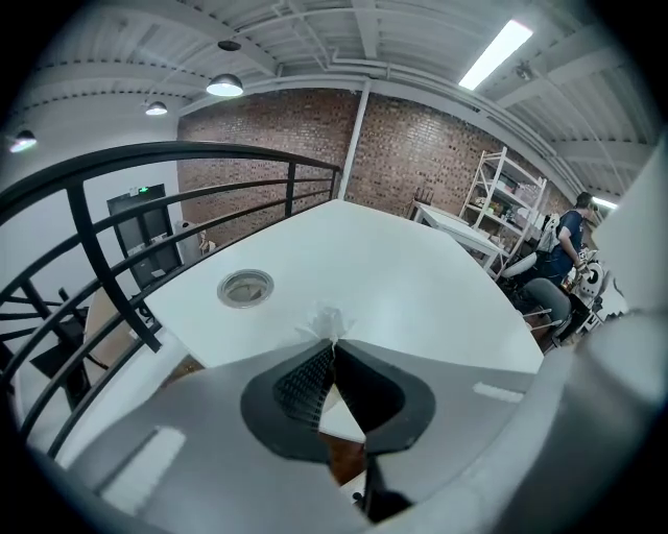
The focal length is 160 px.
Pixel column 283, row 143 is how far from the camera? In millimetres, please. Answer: 2602 mm.
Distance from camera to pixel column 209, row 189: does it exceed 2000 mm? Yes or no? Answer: No.
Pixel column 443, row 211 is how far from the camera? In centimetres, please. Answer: 237.4 cm.
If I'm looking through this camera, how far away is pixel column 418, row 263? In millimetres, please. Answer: 337 mm.
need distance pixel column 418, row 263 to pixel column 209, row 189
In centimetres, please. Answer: 94.9 cm.
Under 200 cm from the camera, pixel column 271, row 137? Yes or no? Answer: No.
